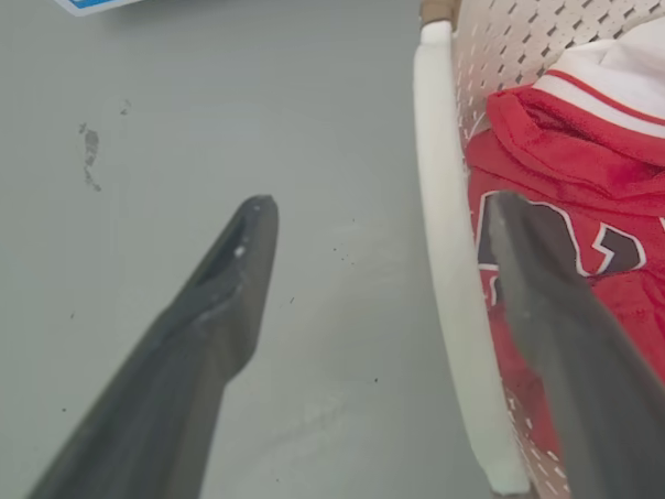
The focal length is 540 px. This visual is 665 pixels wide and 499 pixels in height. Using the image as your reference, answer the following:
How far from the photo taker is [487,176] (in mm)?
261

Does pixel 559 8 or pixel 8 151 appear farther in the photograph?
pixel 8 151

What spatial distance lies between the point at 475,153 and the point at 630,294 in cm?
9.8

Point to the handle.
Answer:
[450, 236]

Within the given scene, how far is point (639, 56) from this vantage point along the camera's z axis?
0.242 metres

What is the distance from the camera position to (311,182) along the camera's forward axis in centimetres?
31.8

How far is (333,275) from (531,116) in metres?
0.139

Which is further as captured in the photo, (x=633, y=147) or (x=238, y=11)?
(x=238, y=11)

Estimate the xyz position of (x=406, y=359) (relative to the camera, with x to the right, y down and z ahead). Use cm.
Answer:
(4.0, 5.9, 30.1)

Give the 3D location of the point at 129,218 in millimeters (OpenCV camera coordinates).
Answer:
(-121, -20, 343)

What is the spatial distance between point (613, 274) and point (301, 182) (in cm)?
17.5

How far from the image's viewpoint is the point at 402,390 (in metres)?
0.301

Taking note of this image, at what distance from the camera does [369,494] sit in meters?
0.301

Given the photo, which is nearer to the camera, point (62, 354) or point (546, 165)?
point (546, 165)

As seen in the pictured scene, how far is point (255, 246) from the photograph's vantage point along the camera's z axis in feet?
0.311

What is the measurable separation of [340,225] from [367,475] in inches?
5.23

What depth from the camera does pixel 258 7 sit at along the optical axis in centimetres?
33.1

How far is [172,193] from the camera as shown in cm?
33.7
